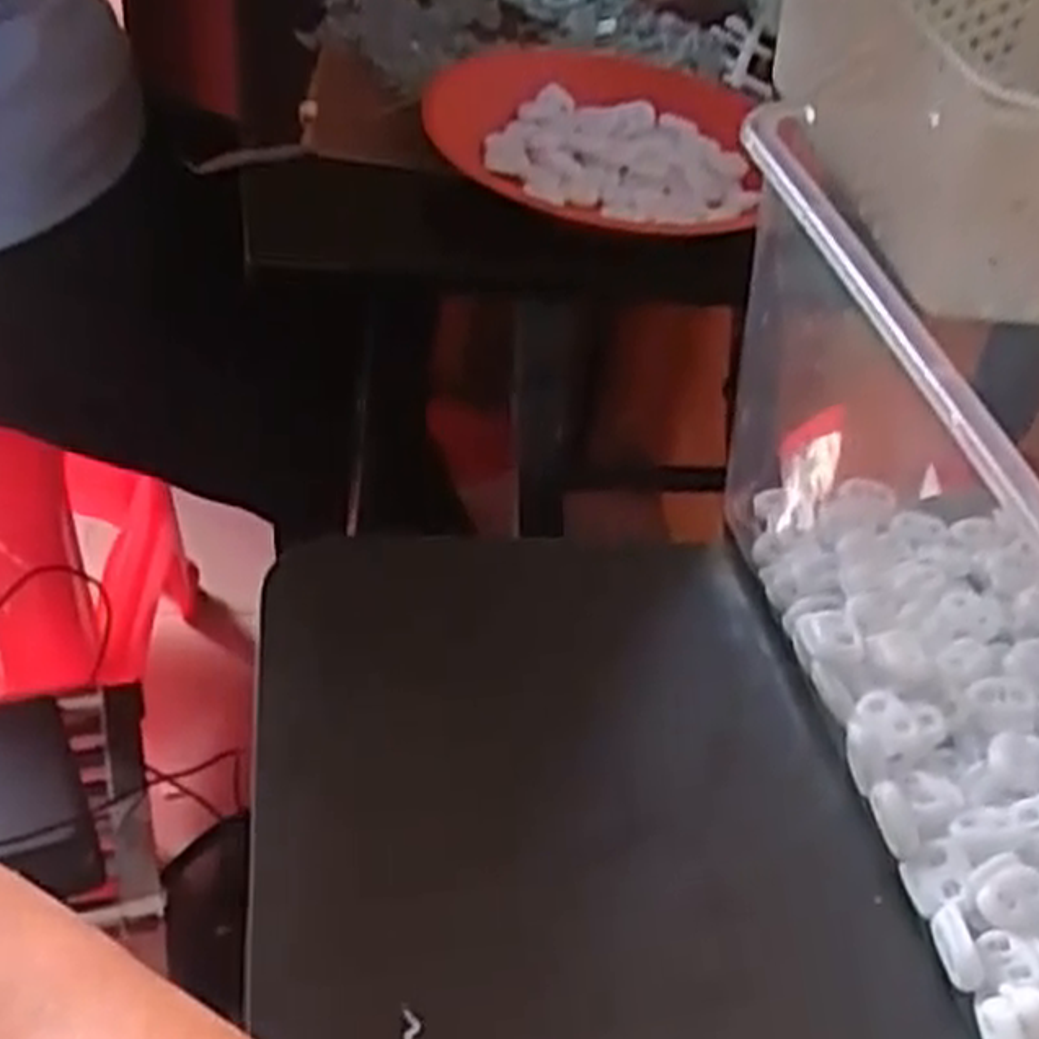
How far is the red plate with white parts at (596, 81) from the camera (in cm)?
68.1
